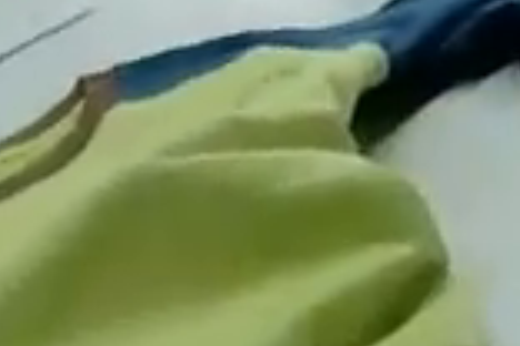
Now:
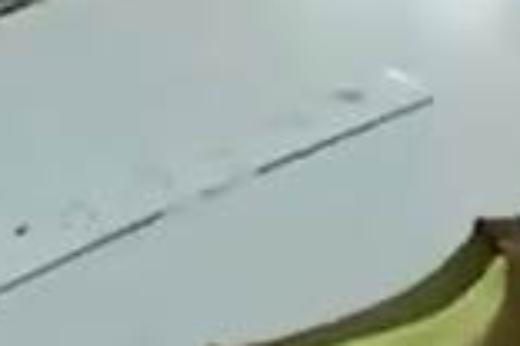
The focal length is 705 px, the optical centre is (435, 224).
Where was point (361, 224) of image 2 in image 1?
[6, 101]
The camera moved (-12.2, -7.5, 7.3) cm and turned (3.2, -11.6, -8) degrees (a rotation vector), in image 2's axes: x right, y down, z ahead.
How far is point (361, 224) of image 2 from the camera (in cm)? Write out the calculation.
In image 1: (6, 101)
Lens distortion: too large to triangulate
Depth by eye ≈ 30.1 cm
